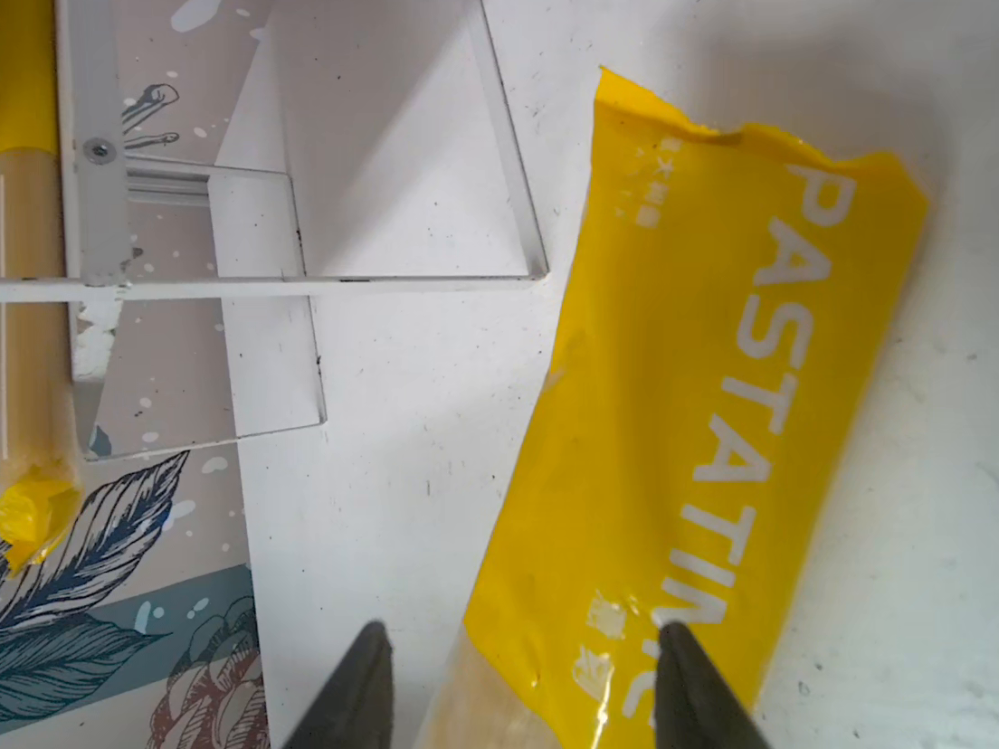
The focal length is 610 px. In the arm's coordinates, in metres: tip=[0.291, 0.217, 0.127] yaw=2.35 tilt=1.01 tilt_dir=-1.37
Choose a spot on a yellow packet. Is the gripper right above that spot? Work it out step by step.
Yellow packet: pixel (747, 242)
Going straight down, the gripper lands at: (860, 508)
Gap right in the image ~ -0.012 m
Gap up in the image ~ 0.066 m
Image right, in the arm's axes = (cos(yaw), sin(yaw)) = (cos(2.35), sin(2.35)) = (-0.703, 0.711)
Image up, in the arm's axes = (-sin(yaw), cos(yaw)) = (-0.711, -0.703)
Move = gap right * image right + gap up * image up = -0.012 * (-0.703, 0.711) + 0.066 * (-0.711, -0.703) = (-0.038, -0.055) m
Goal = tip + move = (0.291, 0.217) + (-0.038, -0.055) = (0.253, 0.162) m
Distance to move = sqrt((-0.038)**2 + (-0.055)**2) = 0.067 m
Lined up (within 0.02 m)? 0.067 >= 0.02, so no
